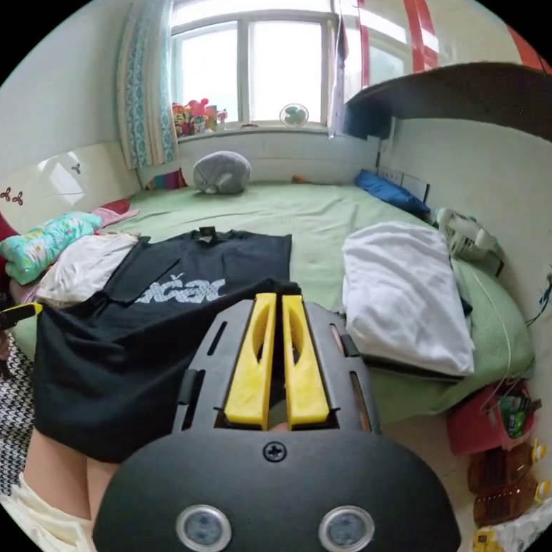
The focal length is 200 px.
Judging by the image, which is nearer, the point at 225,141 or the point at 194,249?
the point at 194,249

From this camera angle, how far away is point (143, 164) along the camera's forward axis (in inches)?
54.18

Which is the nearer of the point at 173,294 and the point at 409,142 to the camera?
the point at 173,294

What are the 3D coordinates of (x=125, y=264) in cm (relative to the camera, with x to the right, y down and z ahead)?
(-46.0, -4.9, 51.2)

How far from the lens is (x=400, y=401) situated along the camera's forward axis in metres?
0.250

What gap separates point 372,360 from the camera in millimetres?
272

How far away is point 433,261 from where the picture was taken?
13.95 inches

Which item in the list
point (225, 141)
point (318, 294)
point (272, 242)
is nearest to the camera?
point (318, 294)

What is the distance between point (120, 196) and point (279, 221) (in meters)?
1.500

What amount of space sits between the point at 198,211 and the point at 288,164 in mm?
966

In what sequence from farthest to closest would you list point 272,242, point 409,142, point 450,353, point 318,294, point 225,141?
point 225,141, point 409,142, point 272,242, point 318,294, point 450,353

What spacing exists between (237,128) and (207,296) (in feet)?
5.158

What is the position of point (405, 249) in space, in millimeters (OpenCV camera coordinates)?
(278, -65, 374)

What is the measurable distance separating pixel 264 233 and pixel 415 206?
915mm

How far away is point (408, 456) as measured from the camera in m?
0.033

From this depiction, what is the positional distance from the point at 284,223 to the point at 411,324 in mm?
567

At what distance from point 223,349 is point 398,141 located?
5.800 feet

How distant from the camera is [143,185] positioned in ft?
5.123

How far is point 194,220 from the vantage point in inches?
32.13

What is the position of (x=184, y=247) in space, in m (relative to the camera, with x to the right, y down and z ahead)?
(-0.293, -0.096, 0.603)

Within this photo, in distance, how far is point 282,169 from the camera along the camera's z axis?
5.072 feet

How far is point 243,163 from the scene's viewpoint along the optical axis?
1183mm

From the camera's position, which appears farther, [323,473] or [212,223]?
[212,223]
